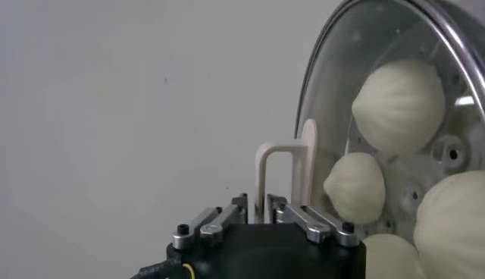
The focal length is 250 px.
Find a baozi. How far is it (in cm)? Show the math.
Pixel: (355, 187)
Edges: (341, 157), (373, 221)
Apparent size = sqrt((373 - 341)^2 + (221 - 157)^2) = 72 px
True size: about 7.0 cm
Depth = focal length * true size / apparent size = 250 * 7.0 / 72 = 24.3 cm
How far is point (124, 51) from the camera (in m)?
0.524
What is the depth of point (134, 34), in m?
0.523
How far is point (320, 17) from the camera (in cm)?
53.6
